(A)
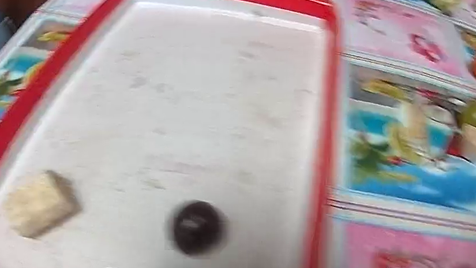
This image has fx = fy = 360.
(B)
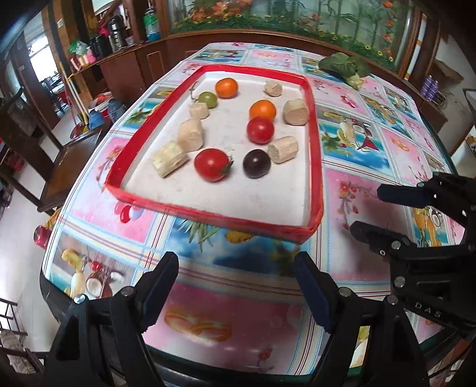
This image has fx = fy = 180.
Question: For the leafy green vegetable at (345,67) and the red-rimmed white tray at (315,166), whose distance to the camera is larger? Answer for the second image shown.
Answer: The leafy green vegetable

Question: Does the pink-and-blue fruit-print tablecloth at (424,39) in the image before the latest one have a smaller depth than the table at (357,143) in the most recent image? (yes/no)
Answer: No

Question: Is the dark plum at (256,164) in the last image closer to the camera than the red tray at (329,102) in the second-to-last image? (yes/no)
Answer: Yes

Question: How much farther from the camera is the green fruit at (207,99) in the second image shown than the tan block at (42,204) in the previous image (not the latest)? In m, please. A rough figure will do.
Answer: 0.06 metres

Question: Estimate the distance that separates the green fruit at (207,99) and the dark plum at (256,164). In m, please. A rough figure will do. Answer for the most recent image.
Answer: Approximately 0.14 metres

